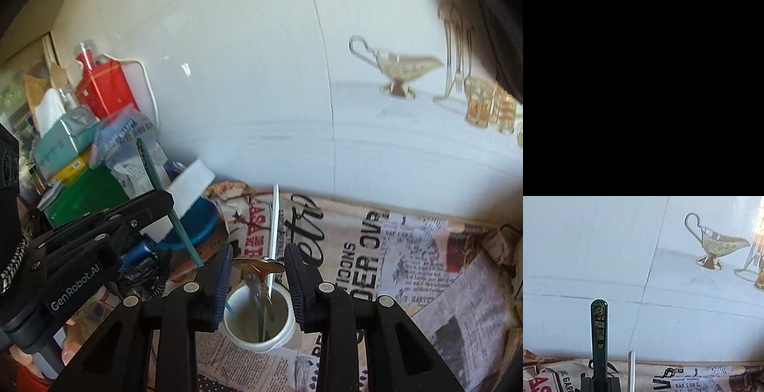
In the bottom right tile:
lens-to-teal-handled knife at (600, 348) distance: 10.2 cm
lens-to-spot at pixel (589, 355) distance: 38.3 cm
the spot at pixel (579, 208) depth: 26.8 cm
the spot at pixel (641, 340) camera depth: 39.9 cm
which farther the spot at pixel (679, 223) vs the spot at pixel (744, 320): the spot at pixel (744, 320)
